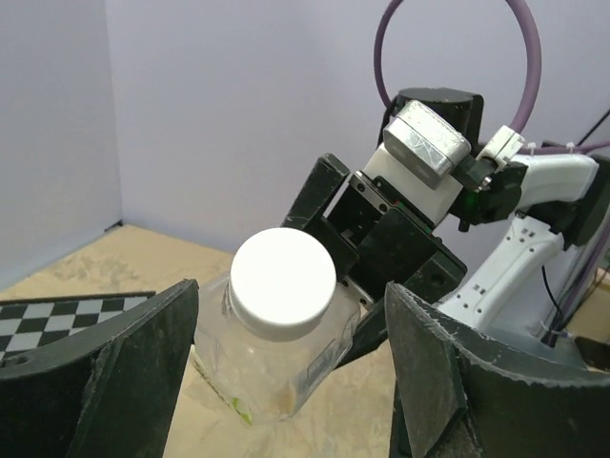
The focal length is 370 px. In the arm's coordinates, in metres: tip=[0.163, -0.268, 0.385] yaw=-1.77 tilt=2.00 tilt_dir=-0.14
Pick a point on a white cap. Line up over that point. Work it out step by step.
White cap: at (283, 283)
Going straight down, the gripper lands at: (290, 293)
Error right in the image ≈ -0.003 m
Error up in the image ≈ -0.012 m (measured parallel to the ground, though from here the point appears above the landing spot)
Image right, in the arm's axes = (cos(yaw), sin(yaw)) = (cos(-1.77), sin(-1.77)) = (-0.198, -0.980)
Image up, in the arm's axes = (-sin(yaw), cos(yaw)) = (0.980, -0.198)
Move = error right · image right + error up · image up = -0.003 · (-0.198, -0.980) + (-0.012) · (0.980, -0.198) = (-0.011, 0.005) m
Target = tip + move = (0.163, -0.268) + (-0.011, 0.005) = (0.152, -0.263) m
Distance to move = √((-0.011)² + 0.005²) = 0.012 m
Already lined up (within 0.02 m)? 0.012 < 0.02, so yes
